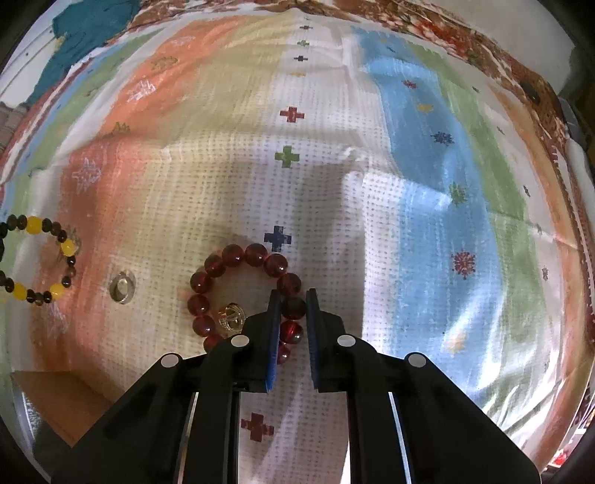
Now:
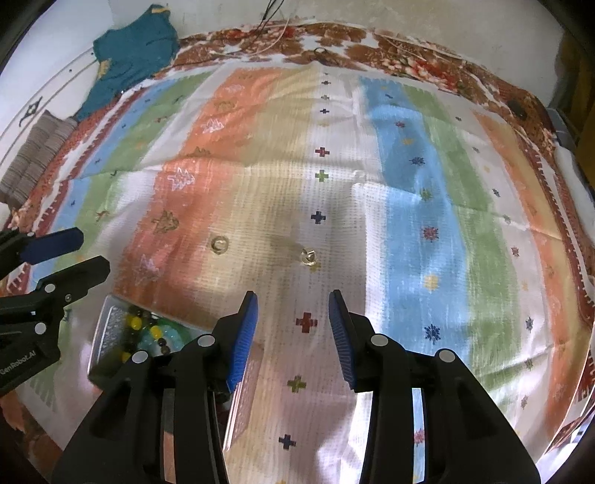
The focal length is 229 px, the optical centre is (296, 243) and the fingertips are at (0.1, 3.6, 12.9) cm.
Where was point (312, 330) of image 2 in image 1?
[267, 439]
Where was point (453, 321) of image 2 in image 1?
[473, 388]
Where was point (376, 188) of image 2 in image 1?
[385, 182]
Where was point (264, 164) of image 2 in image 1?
[190, 139]
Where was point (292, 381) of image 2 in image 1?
out of view
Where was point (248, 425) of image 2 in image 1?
out of view
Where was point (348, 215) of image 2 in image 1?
[334, 236]
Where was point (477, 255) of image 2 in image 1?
[512, 288]
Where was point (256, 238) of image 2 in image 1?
[172, 279]
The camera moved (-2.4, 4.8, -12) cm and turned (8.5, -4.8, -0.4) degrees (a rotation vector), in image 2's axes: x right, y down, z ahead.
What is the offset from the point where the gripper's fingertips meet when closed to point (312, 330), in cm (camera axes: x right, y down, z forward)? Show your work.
In image 1: (267, 439)
Lens distortion: too large to triangulate
Depth ≈ 20.0 cm
Right of the camera ≈ 1.5 cm
Down from the camera ≈ 7.9 cm
Offset = (right, down, depth) − fingertips = (1.5, 7.9, 20.0) − (0.1, 3.6, 12.9) = (1.4, 4.3, 7.1) cm
Between the fingers? no
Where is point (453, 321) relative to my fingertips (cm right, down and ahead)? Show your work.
In image 1: (473, 388)
Lens distortion: too large to triangulate
Depth ≈ 20.3 cm
Right of the camera ≈ 17.6 cm
Down from the camera ≈ 8.7 cm
Offset = (right, down, depth) − fingertips = (17.6, 8.7, 20.3) − (0.1, 3.6, 12.9) = (17.5, 5.1, 7.4) cm
Between the fingers? no
